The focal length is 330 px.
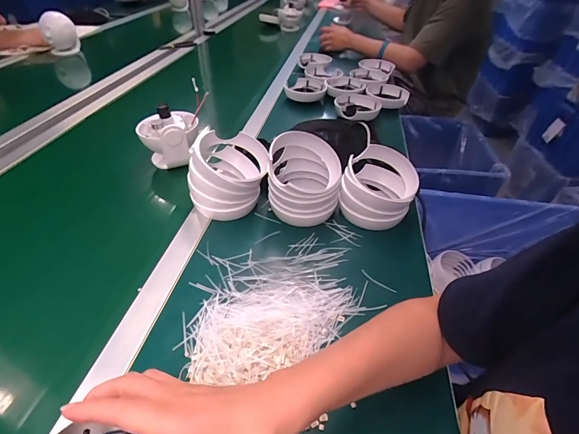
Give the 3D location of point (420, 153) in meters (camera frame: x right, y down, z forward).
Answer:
(0.567, -0.274, 1.443)

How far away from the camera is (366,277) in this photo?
465mm

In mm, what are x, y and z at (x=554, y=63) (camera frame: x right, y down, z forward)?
(1736, -1010, 2182)

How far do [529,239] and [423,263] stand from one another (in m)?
0.701

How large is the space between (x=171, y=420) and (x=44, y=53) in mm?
1724

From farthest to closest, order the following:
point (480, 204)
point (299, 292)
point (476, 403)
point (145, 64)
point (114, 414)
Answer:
point (145, 64), point (480, 204), point (299, 292), point (476, 403), point (114, 414)

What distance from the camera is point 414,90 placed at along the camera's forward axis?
1.426 m

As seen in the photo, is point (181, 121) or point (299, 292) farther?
point (181, 121)

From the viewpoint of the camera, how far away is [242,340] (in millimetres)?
384

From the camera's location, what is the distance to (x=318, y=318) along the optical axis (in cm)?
41.1

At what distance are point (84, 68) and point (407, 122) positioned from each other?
1350mm

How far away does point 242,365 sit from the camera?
35.9 cm

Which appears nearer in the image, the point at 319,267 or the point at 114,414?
the point at 114,414

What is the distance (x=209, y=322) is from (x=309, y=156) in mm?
319

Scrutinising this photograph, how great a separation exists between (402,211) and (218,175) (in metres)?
0.291

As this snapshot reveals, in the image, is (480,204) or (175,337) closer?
(175,337)

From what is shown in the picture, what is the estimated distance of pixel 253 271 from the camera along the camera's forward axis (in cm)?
47.2

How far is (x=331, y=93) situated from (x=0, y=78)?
1499mm

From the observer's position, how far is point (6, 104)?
153.0 cm

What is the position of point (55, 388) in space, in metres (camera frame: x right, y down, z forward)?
(-0.653, 0.480, 0.930)

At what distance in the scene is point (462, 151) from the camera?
133.2 centimetres

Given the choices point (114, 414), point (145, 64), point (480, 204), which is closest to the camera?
point (114, 414)

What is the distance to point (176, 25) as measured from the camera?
7.022 feet
